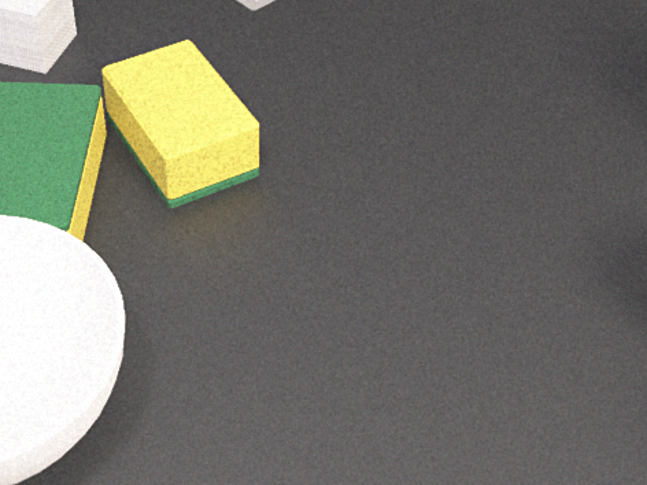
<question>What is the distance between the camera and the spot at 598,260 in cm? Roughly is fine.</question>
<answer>It's 60 cm away.</answer>
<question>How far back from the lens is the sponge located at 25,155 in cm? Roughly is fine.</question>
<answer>Depth: 58 cm.</answer>
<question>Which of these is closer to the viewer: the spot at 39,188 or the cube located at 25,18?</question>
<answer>The spot at 39,188, by the look of it.</answer>
